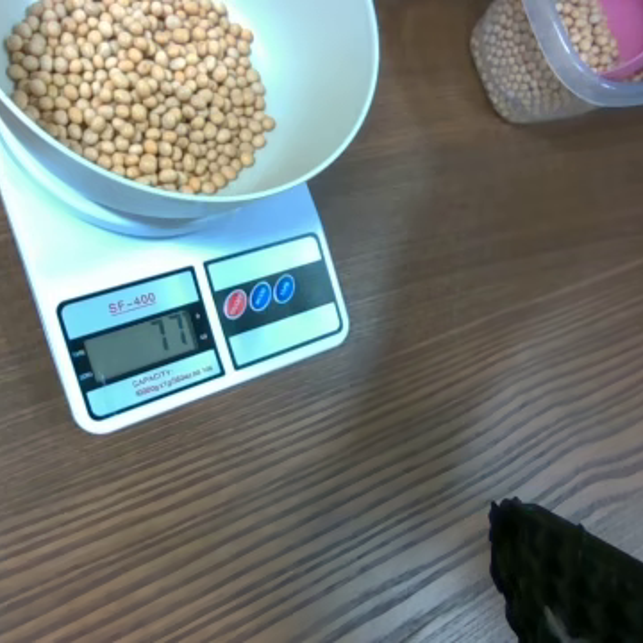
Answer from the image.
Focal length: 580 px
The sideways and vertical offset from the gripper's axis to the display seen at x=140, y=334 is 4.5 centimetres to the left and 5.1 centimetres down.
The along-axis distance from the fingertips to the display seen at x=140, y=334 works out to 16.8 centimetres.
